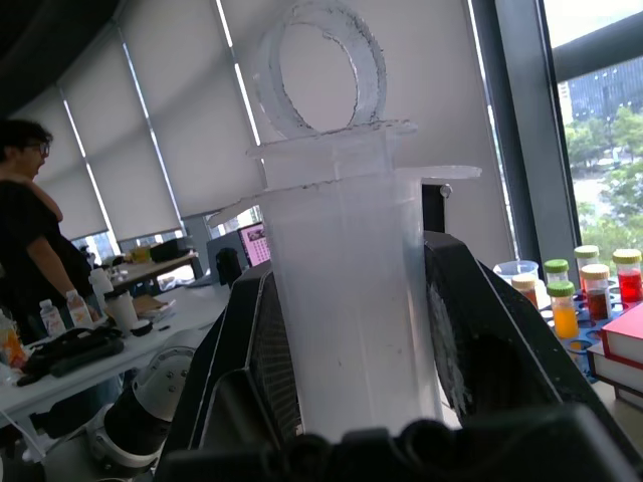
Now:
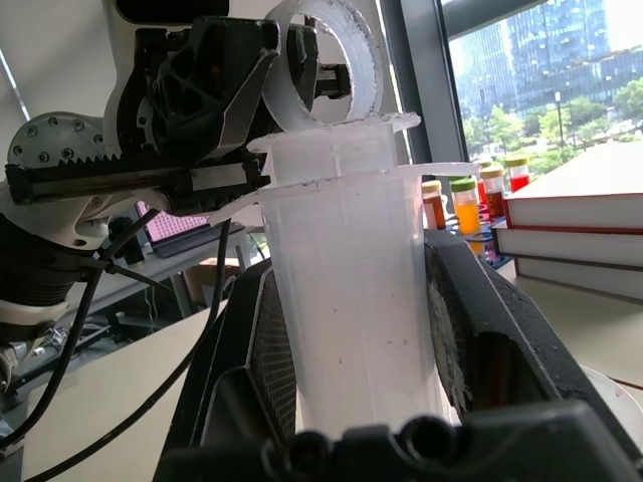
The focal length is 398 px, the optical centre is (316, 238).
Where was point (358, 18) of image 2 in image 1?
moved
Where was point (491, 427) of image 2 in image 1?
on the gripper
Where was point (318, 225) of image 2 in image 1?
moved
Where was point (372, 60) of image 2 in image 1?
moved
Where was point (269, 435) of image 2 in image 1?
on the gripper
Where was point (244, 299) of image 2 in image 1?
on the gripper
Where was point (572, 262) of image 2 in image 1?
out of view
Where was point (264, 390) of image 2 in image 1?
on the gripper
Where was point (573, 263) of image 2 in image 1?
out of view
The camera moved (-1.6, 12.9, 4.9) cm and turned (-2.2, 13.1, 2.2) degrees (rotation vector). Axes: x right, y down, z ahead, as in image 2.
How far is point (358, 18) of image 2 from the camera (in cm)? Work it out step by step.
Match in image 1: it moved, so can't triangulate
Depth ~ 8.2 cm
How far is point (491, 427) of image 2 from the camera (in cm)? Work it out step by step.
Match in image 1: it moves with the camera, so can't triangulate
Depth ~ 5.4 cm
